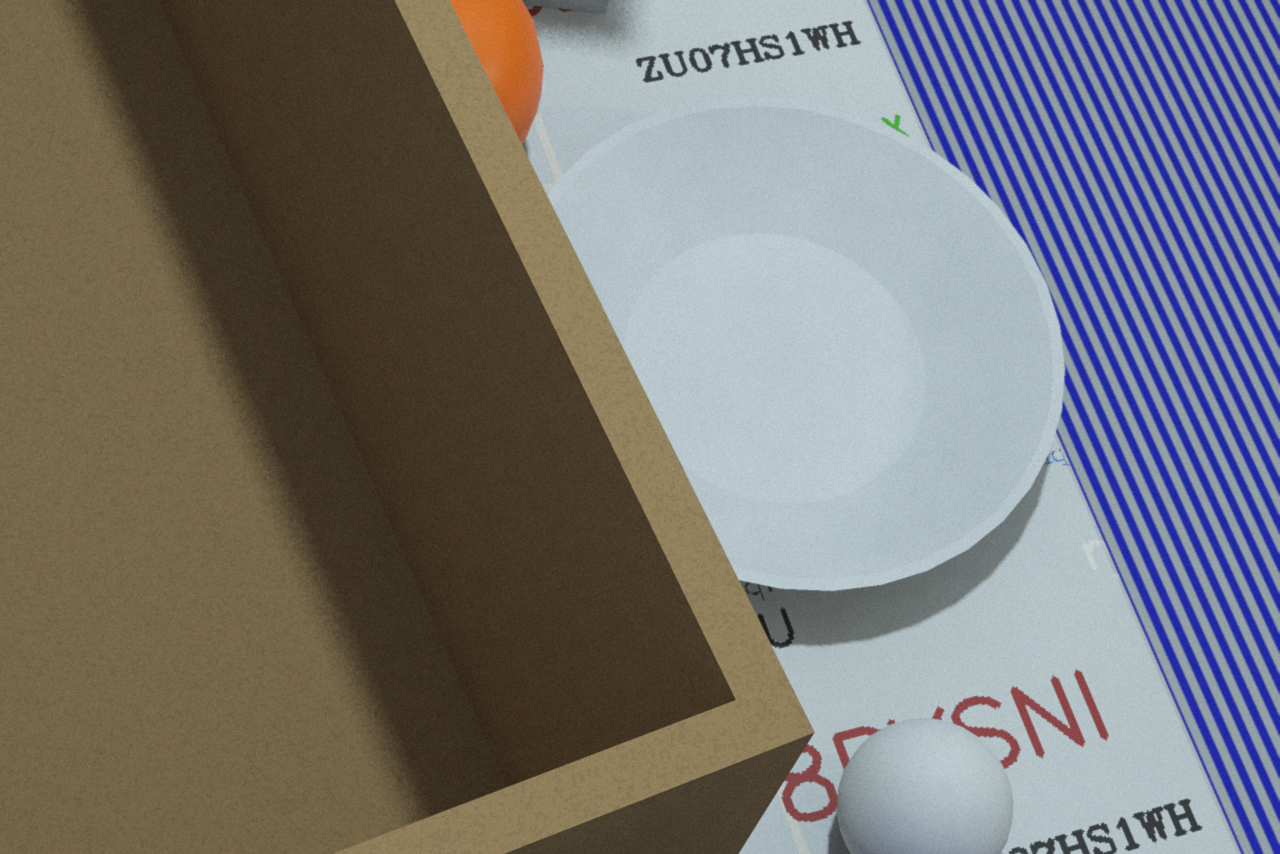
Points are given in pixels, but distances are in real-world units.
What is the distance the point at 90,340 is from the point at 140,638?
0.261ft

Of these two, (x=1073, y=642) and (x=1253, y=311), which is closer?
(x=1073, y=642)

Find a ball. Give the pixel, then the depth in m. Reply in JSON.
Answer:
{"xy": [924, 792], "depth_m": 0.543}

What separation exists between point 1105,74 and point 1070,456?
0.34 metres

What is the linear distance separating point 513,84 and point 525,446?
0.16m

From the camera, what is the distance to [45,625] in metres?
0.57

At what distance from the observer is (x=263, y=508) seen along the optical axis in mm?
588

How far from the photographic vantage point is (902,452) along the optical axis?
2.043 feet

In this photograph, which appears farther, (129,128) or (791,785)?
(129,128)

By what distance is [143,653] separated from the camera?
56.7cm

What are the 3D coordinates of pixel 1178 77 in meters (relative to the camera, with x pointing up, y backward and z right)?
(0.271, -1.916, 0.417)

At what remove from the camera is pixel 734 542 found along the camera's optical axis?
0.59m

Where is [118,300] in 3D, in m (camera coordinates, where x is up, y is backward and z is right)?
(0.031, -0.608, -0.128)

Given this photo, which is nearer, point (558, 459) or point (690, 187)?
point (558, 459)

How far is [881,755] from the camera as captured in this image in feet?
1.81

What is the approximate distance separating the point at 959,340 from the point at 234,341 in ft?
0.60

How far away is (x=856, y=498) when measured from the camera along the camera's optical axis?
2.010ft

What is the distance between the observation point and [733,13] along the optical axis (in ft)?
2.24
